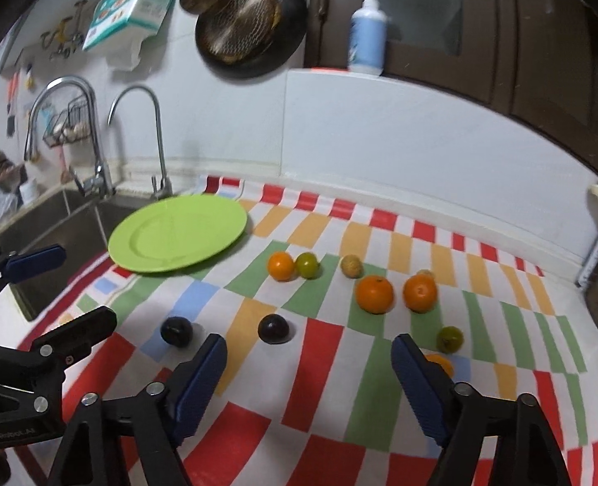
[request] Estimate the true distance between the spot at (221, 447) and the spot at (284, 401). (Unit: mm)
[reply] About 62 mm.
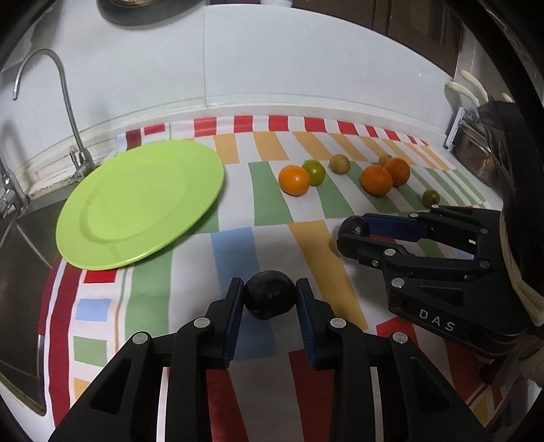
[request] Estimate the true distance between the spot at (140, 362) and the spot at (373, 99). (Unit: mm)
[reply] About 545 mm.
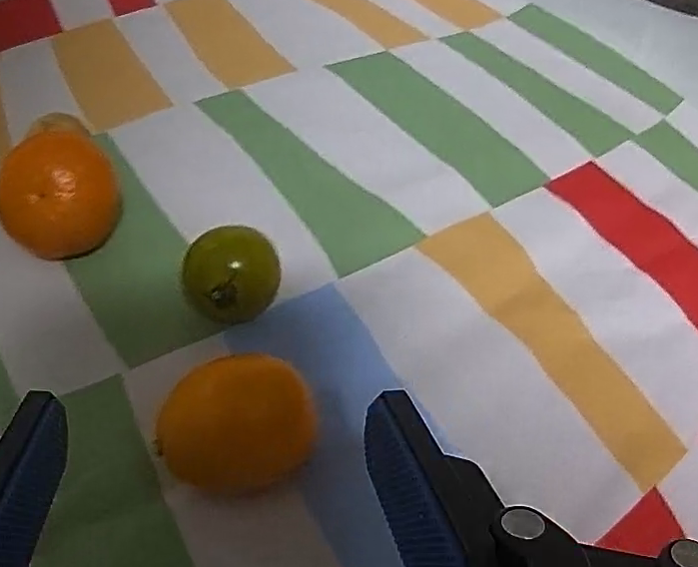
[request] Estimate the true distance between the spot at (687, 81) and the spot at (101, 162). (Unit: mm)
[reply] About 339 mm.
